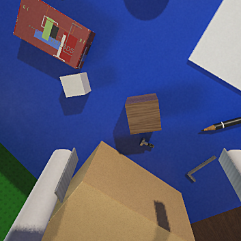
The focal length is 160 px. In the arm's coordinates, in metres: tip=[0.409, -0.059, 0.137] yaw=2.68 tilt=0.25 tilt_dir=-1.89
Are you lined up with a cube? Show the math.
Cube: at (143, 113)
Going straight down, the gripper lands at: (146, 114)
Offset right in the image: about -0.004 m
Offset up in the image: about 0.000 m
Image right, in the arm's axes = (cos(yaw), sin(yaw)) = (cos(2.68), sin(2.68)) = (-0.895, 0.445)
Image up, in the arm's axes = (-sin(yaw), cos(yaw)) = (-0.445, -0.895)
Move = offset right * image right + offset up * image up = -0.004 * (-0.895, 0.445) + 0.000 * (-0.445, -0.895) = (0.004, -0.002) m
Goal = tip + move = (0.409, -0.059) + (0.004, -0.002) = (0.413, -0.061) m
Length of the move = sqrt(0.004^2 + (-0.002)^2) = 0.004 m
Lined up (within 0.02 m)? 0.004 < 0.02, so yes
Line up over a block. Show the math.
Block: at (76, 85)
Going straight down, the gripper lands at: (146, 114)
Offset right in the image: about -0.080 m
Offset up in the image: about 0.028 m
Image right, in the arm's axes = (cos(yaw), sin(yaw)) = (cos(2.68), sin(2.68)) = (-0.895, 0.445)
Image up, in the arm's axes = (-sin(yaw), cos(yaw)) = (-0.445, -0.895)
Move = offset right * image right + offset up * image up = -0.080 * (-0.895, 0.445) + 0.028 * (-0.445, -0.895) = (0.059, -0.061) m
Goal = tip + move = (0.409, -0.059) + (0.059, -0.061) = (0.468, -0.120) m
Length of the move = sqrt(0.059^2 + (-0.061)^2) = 0.085 m
Lined up before moving (within 0.02 m)? 0.085 >= 0.02, so no
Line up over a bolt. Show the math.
Bolt: at (145, 142)
Going straight down, the gripper lands at: (146, 114)
Offset right in the image: about 0.001 m
Offset up in the image: about -0.052 m
Image right, in the arm's axes = (cos(yaw), sin(yaw)) = (cos(2.68), sin(2.68)) = (-0.895, 0.445)
Image up, in the arm's axes = (-sin(yaw), cos(yaw)) = (-0.445, -0.895)
Move = offset right * image right + offset up * image up = 0.001 * (-0.895, 0.445) + (-0.052) * (-0.445, -0.895) = (0.022, 0.047) m
Goal = tip + move = (0.409, -0.059) + (0.022, 0.047) = (0.431, -0.012) m
Length of the move = sqrt(0.022^2 + 0.047^2) = 0.052 m
Lined up before moving (within 0.02 m)? 0.052 >= 0.02, so no
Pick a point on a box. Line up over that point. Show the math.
Box: at (117, 223)
Going straight down, the gripper lands at: (146, 114)
Offset right in the image: about -0.030 m
Offset up in the image: about -0.112 m
Image right, in the arm's axes = (cos(yaw), sin(yaw)) = (cos(2.68), sin(2.68)) = (-0.895, 0.445)
Image up, in the arm's axes = (-sin(yaw), cos(yaw)) = (-0.445, -0.895)
Move = offset right * image right + offset up * image up = -0.030 * (-0.895, 0.445) + (-0.112) * (-0.445, -0.895) = (0.077, 0.087) m
Goal = tip + move = (0.409, -0.059) + (0.077, 0.087) = (0.486, 0.028) m
Length of the move = sqrt(0.077^2 + 0.087^2) = 0.116 m
Lined up before moving (within 0.02 m)? 0.116 >= 0.02, so no
